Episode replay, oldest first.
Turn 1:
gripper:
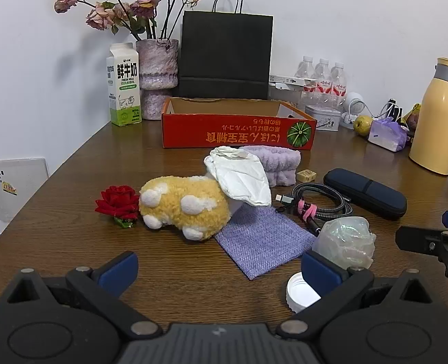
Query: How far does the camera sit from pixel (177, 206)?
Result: about 24.4cm
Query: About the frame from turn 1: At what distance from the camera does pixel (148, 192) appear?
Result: about 25.2cm
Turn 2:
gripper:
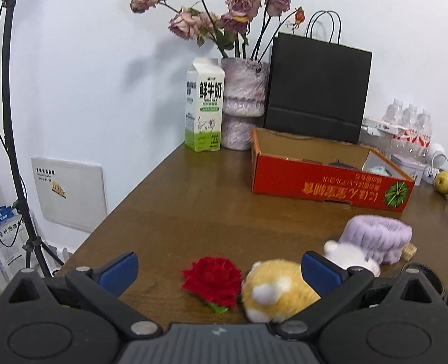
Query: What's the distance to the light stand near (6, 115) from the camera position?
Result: about 44.8cm
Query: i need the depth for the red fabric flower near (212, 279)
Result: about 21.0cm
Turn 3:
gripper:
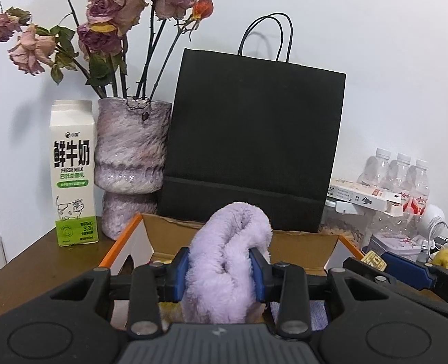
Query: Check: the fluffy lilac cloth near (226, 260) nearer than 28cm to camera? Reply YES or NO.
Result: YES
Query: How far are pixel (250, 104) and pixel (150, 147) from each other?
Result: about 16.2cm
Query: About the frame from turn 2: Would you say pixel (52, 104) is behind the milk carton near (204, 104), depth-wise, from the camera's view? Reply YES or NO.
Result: YES
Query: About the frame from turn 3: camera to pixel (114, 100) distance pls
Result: about 33.7cm
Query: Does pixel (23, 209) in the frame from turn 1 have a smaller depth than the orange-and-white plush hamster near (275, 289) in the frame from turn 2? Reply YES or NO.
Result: NO
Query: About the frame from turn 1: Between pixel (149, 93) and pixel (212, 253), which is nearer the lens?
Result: pixel (212, 253)
